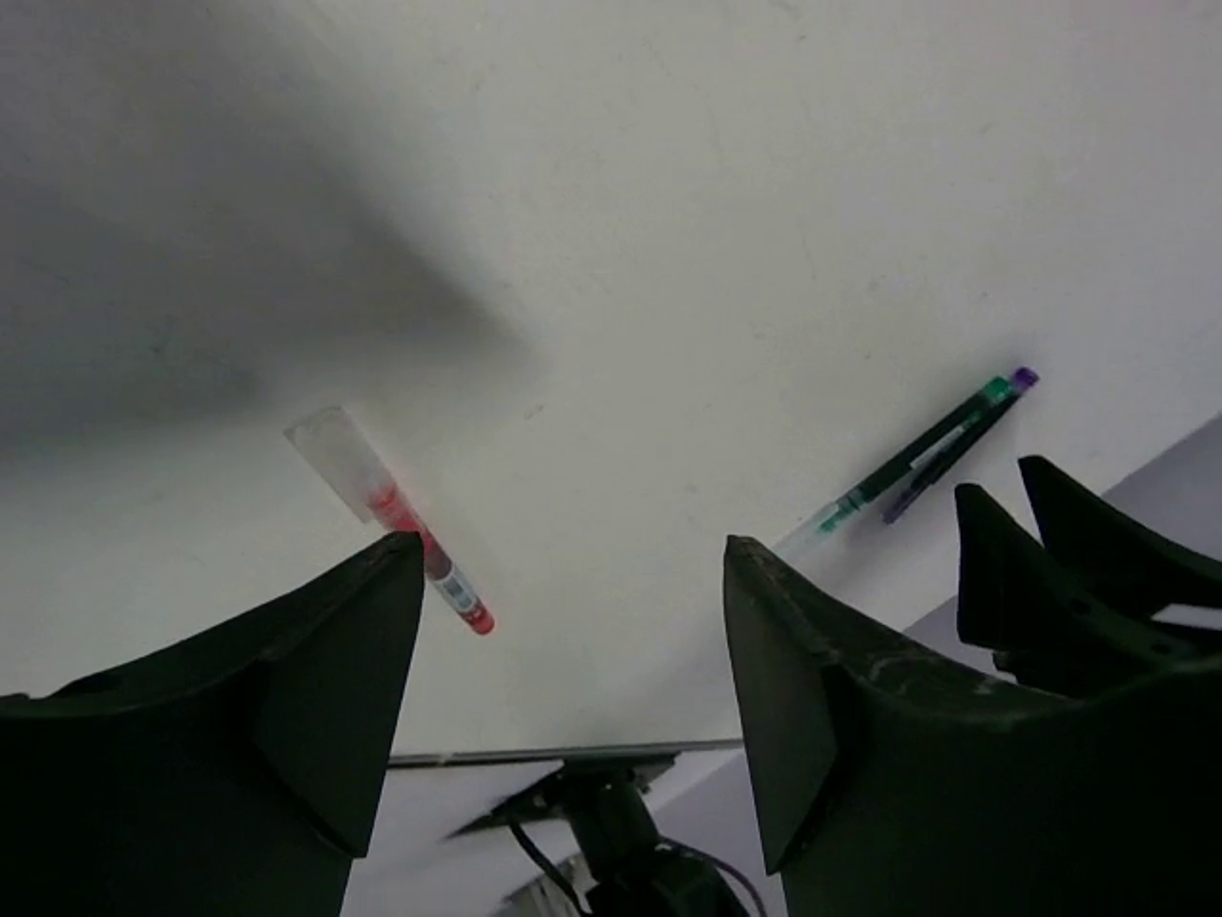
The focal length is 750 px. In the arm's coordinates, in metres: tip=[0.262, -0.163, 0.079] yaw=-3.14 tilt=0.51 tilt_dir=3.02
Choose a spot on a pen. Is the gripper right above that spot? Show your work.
Pen: at (930, 472)
Where the gripper would land: (445, 345)
Gap right in the image ≈ 0.237 m
Gap up in the image ≈ -0.197 m
Image right, in the arm's axes = (cos(yaw), sin(yaw)) = (cos(-3.14), sin(-3.14)) = (-1.000, -0.002)
Image up, in the arm's axes = (-sin(yaw), cos(yaw)) = (0.002, -1.000)
Move = gap right * image right + gap up * image up = 0.237 * (-1.000, -0.002) + (-0.197) * (0.002, -1.000) = (-0.237, 0.197) m
Target = tip + move = (0.262, -0.163) + (-0.237, 0.197) = (0.025, 0.034) m
Distance to move = sqrt((-0.237)^2 + 0.197^2) = 0.308 m
Lined up (within 0.02 m)? 0.308 >= 0.02, so no
